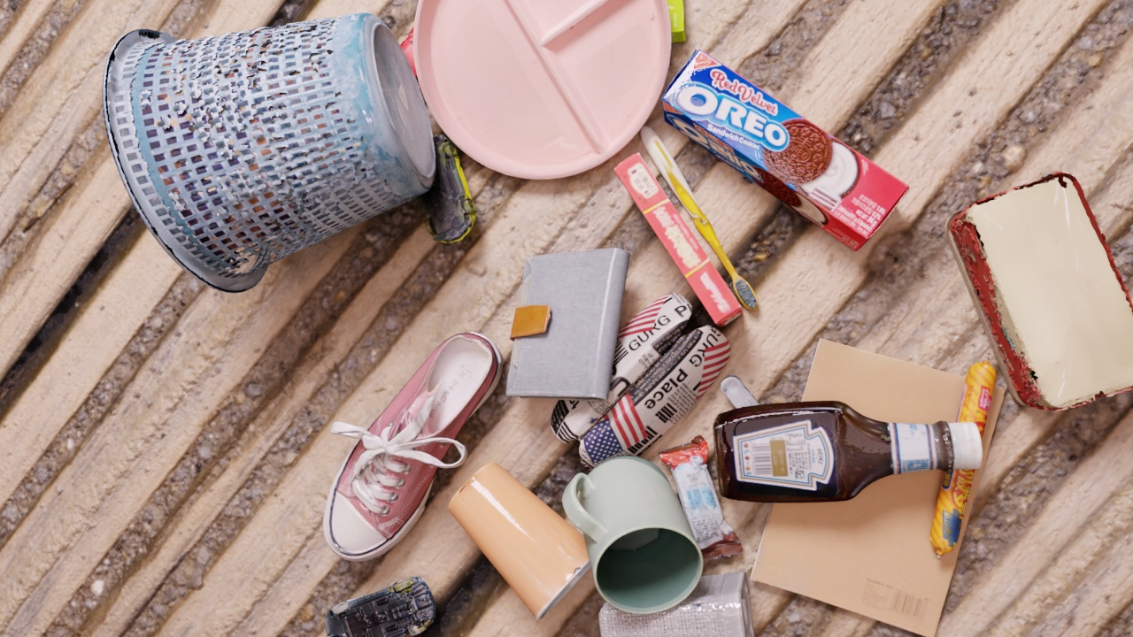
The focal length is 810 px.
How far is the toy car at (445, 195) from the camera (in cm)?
74.4
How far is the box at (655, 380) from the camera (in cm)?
69.7
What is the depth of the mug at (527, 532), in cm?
69.8
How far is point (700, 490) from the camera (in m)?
0.674
